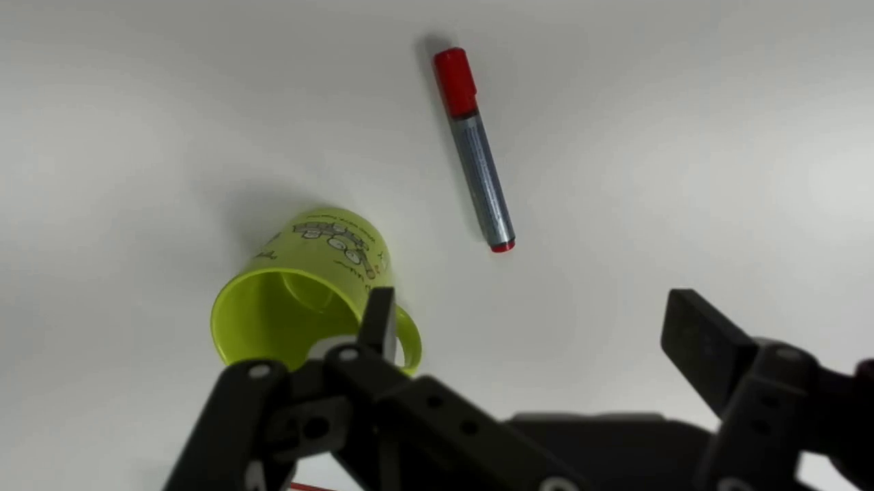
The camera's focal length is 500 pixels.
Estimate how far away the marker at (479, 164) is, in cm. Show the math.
Physical size ≈ 12.7 cm
Endpoints: (447, 50), (503, 251)
Size in the image = √((503 − 447)² + (251 − 50)²) = 209 px
Distance = focal length × physical size / size in the image = 500 × 12.7 / 209 = 30.4 cm
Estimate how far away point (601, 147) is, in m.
0.312
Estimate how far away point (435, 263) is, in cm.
34.9
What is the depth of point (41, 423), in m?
0.439
